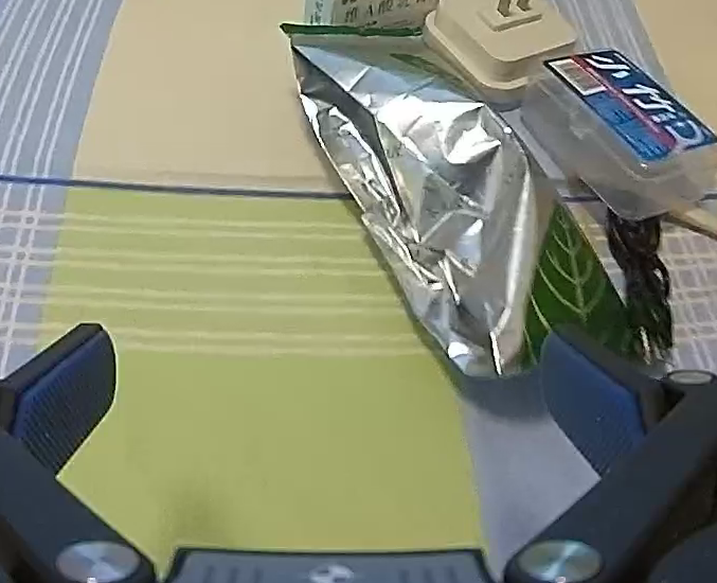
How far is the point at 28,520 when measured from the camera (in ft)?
0.227

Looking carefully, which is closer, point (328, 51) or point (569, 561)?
point (569, 561)

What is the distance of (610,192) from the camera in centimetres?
31.0

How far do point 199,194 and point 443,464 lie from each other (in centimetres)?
14.2

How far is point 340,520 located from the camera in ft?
0.791

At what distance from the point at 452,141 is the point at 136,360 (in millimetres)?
138

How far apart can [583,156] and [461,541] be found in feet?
0.544

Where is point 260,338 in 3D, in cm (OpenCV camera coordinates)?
(-3.4, 1.7, 27.6)

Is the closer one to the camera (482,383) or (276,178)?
(482,383)

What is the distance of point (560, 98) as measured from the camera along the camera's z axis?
0.321 metres

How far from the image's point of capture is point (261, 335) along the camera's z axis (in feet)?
0.907

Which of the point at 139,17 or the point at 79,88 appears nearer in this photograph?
the point at 79,88

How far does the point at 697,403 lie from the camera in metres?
0.096

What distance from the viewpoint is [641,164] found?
29.4 cm

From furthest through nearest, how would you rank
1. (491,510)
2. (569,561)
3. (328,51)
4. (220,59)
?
(220,59)
(328,51)
(491,510)
(569,561)

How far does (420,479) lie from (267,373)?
0.206ft

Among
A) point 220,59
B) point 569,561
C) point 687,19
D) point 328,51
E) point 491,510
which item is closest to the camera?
point 569,561

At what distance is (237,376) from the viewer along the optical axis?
266mm

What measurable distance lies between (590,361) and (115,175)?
235mm

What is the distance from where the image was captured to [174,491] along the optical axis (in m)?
0.239

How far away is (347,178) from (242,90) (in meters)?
0.077

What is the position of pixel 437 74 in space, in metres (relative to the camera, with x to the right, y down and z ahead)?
(0.032, -0.085, 0.302)

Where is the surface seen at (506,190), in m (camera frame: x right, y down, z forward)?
(0.052, -0.035, 0.273)
